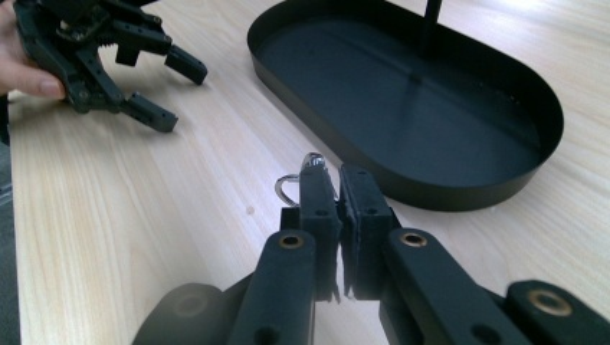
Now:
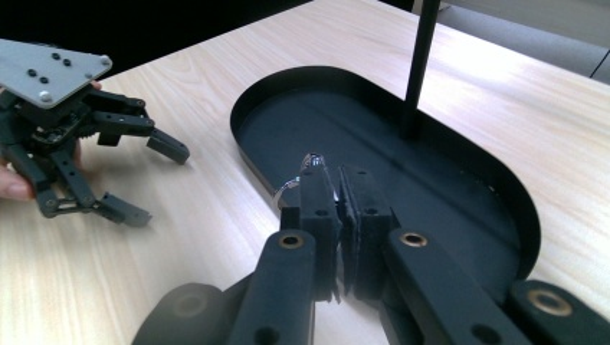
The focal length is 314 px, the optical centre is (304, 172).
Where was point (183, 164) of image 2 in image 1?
[200, 84]
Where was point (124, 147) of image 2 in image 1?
[141, 70]
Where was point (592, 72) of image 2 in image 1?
out of view
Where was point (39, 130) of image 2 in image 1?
[62, 25]
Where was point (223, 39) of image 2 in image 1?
out of view
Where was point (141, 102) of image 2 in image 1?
[158, 19]
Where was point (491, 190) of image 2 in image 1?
[512, 99]
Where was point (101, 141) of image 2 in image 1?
[119, 58]
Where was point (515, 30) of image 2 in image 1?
out of view
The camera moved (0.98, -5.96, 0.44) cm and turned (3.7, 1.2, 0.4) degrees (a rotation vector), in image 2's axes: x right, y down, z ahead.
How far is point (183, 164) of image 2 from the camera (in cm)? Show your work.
In image 1: (200, 84)
Lens distortion: small
Without the rotation = (200, 84) rotated by (-3.7, -1.2, -0.4) degrees = (194, 106)
Shift in y = 106 − 164 = -58 px
Pixels from centre = 106 − 172 = -66 px
Depth = (focal length × move down − pixels from centre × move ahead) / shift = (314 × (-5.96) − (-66) × 0.44) / (-58) = (-1871.44 − (-29.04)) / (-58) = -1842.4 / (-58) = 31.8 cm
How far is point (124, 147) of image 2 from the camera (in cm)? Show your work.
In image 1: (141, 70)
Lens distortion: small
Without the rotation = (141, 70) rotated by (-3.7, -1.2, -0.4) degrees = (135, 92)
Shift in y = 92 − 147 = -55 px
Pixels from centre = 92 − 172 = -80 px
Depth = (focal length × move down − pixels from centre × move ahead) / shift = (314 × (-5.96) − (-80) × 0.44) / (-55) = (-1871.44 − (-35.2)) / (-55) = -1836.24 / (-55) = 33.4 cm
